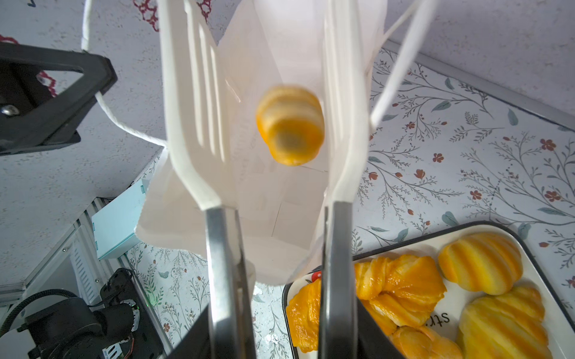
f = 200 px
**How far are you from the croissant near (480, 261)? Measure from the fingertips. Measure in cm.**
30.7

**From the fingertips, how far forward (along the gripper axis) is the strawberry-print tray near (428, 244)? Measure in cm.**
16.4

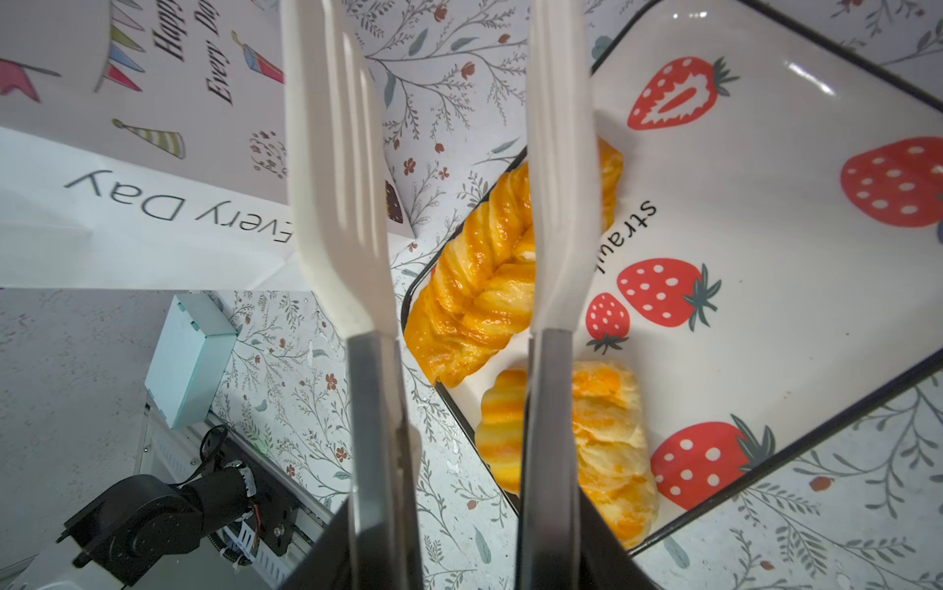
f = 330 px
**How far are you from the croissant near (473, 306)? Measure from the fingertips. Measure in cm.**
18.9

